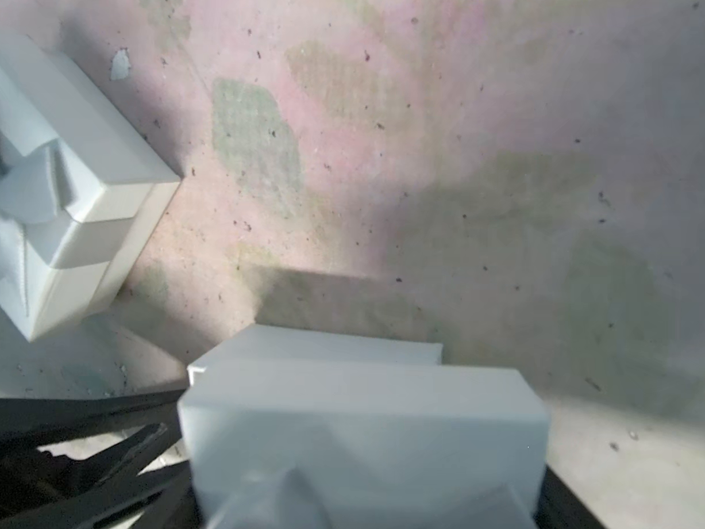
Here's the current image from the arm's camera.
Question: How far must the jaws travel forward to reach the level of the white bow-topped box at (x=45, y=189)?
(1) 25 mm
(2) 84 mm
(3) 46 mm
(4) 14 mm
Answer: (3)

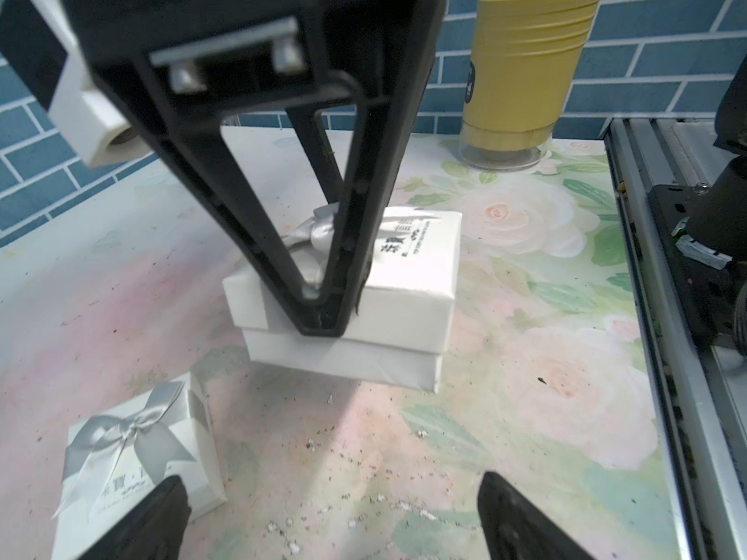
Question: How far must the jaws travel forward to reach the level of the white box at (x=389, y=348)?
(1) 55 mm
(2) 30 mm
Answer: (2)

